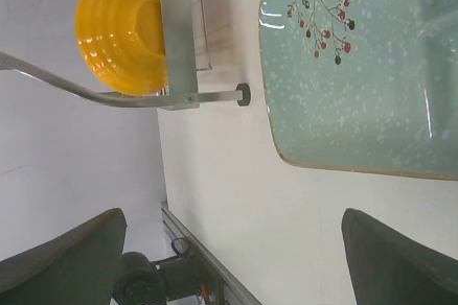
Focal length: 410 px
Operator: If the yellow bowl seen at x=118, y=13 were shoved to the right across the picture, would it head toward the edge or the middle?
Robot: the middle
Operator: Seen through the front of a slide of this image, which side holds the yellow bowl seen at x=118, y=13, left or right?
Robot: left
